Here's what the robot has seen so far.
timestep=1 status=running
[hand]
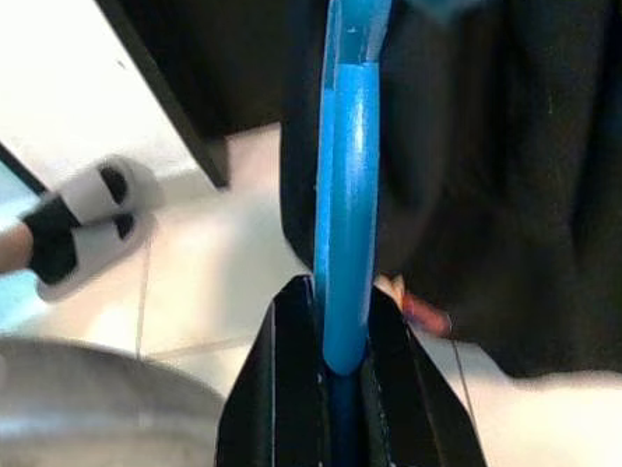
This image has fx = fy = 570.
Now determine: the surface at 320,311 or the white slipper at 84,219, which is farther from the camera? white slipper at 84,219
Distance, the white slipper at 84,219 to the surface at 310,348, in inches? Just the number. 43.2
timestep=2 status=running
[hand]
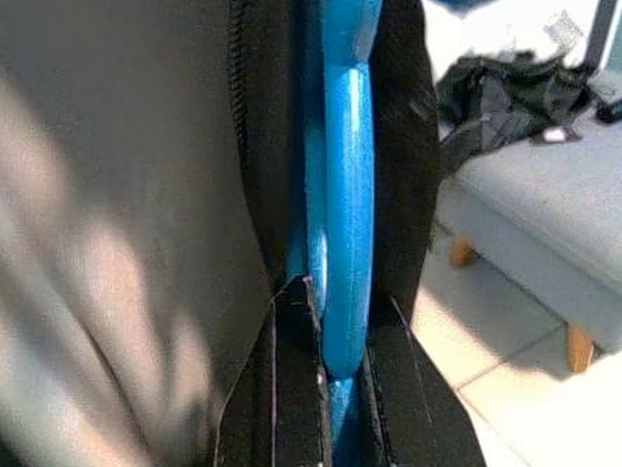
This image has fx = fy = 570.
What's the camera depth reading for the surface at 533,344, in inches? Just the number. 43.4
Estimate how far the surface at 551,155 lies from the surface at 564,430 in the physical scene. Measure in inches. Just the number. 18.1
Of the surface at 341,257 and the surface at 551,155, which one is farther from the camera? surface at 551,155
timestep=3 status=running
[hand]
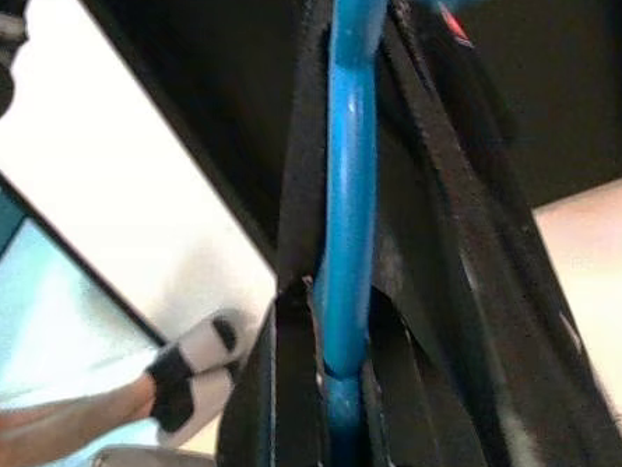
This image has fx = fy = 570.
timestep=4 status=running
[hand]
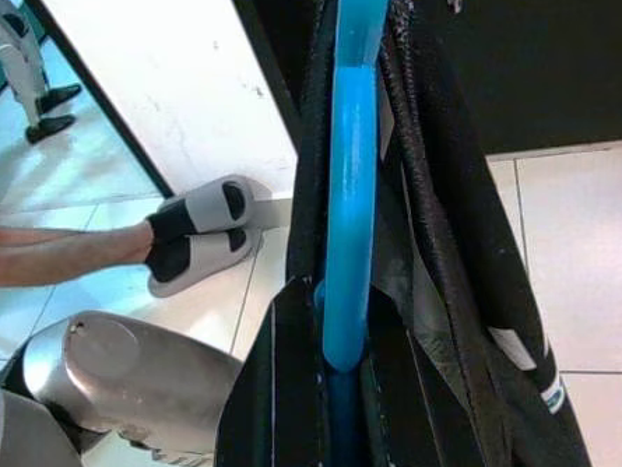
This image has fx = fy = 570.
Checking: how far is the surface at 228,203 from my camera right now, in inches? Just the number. 43.6
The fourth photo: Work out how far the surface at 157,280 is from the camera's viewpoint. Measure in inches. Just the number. 44.3
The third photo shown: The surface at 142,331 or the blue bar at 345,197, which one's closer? blue bar at 345,197
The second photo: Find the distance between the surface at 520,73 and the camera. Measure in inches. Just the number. 40.3
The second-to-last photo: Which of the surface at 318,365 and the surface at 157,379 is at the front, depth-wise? surface at 318,365
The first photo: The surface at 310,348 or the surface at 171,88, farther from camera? surface at 171,88
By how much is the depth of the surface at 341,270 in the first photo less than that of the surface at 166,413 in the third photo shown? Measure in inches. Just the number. 39.9
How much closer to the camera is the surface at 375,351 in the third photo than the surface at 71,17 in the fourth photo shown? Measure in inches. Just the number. 32.5
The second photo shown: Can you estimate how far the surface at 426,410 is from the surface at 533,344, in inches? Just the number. 44.2
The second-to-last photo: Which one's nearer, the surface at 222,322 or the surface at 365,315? surface at 365,315
